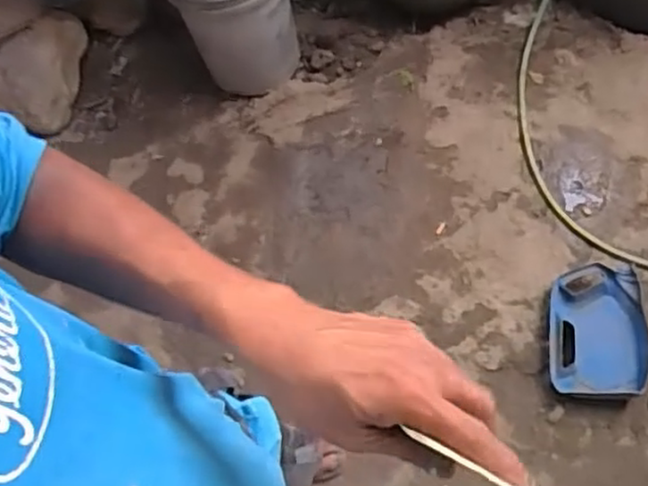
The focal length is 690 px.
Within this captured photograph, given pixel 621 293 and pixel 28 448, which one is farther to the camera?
pixel 621 293

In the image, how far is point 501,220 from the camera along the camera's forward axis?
1.672 m

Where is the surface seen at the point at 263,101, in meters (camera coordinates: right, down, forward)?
(-0.163, -0.388, 1.891)

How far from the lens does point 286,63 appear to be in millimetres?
1826

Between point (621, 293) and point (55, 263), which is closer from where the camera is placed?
point (55, 263)

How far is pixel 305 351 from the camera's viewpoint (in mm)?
386

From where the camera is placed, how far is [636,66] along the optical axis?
184.4 cm

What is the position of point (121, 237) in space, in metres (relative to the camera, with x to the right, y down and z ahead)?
(-0.121, -0.004, 0.426)

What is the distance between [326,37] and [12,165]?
5.568ft

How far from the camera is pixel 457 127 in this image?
1789 mm

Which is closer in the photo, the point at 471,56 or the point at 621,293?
the point at 621,293

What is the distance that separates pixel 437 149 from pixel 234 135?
55.6cm

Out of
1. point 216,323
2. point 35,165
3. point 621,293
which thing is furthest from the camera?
point 621,293

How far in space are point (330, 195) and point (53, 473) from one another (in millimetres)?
1546

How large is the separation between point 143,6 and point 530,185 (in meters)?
1.218

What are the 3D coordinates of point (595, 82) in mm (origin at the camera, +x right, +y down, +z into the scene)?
(741, -438, 1825)

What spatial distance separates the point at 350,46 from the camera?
1.972 meters

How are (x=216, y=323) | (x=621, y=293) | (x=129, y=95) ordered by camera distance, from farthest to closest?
(x=129, y=95) > (x=621, y=293) > (x=216, y=323)

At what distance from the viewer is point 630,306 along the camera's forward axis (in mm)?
1558

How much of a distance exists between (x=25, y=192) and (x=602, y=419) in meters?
1.385

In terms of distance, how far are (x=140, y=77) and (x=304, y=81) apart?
1.548ft

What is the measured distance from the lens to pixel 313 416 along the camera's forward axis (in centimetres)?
37.6

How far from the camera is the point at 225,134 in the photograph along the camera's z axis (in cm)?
191.1
